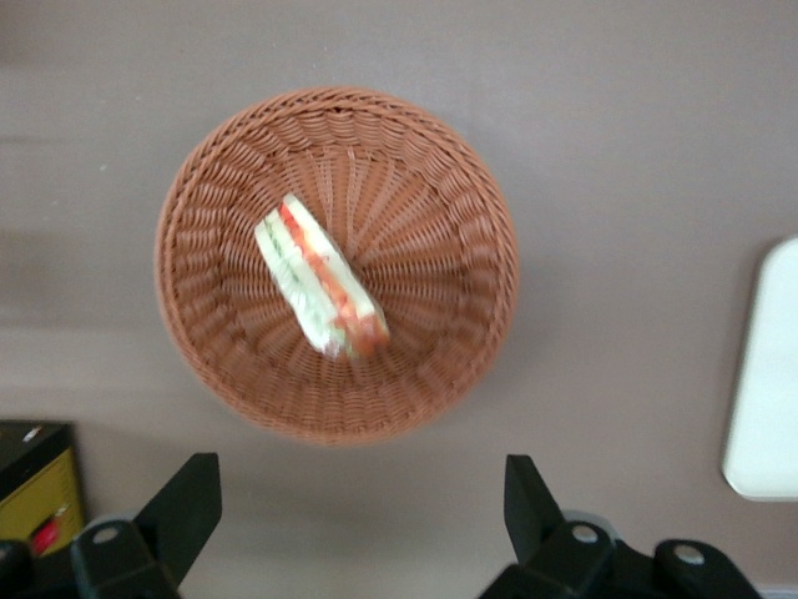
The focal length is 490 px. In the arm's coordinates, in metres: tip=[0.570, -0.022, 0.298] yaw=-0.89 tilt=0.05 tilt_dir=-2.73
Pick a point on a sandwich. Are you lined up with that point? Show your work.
Sandwich: at (322, 293)
Spot straight below the gripper: (391, 296)
Error right in the image ≈ -0.046 m
Error up in the image ≈ 0.022 m
Image right, in the arm's axes = (cos(yaw), sin(yaw)) = (cos(-0.89), sin(-0.89)) = (0.629, -0.777)
Image up, in the arm's axes = (-sin(yaw), cos(yaw)) = (0.777, 0.629)
Move = error right × image right + error up × image up = -0.046 × (0.629, -0.777) + 0.022 × (0.777, 0.629) = (-0.012, 0.050) m
Goal = tip + move = (0.570, -0.022) + (-0.012, 0.050) = (0.558, 0.028) m
Distance to move = √((-0.012)² + 0.050²) = 0.051 m
Lined up (within 0.02 m)? 0.051 ≥ 0.02, so no
